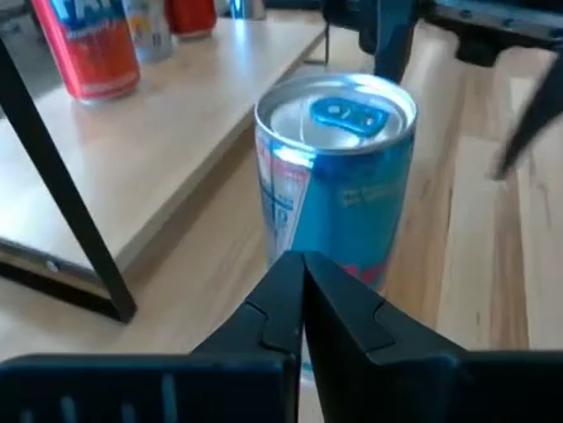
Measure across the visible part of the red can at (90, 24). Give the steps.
True size ≈ 6.3 cm
Edge pixels: (46, 38), (123, 15)
Apparent size = √((123 - 46)² + (38 - 15)²) = 80 px
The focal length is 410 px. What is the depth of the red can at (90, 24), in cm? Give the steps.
Depth = focal length · true size / apparent size = 410 · 6.3 / 80 = 32.3 cm
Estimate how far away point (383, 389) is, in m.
0.052
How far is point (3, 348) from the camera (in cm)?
22.3
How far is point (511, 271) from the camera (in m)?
0.241
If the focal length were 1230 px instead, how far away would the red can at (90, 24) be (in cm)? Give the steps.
Depth = focal length · true size / apparent size = 1230 · 6.3 / 80 = 96.9 cm
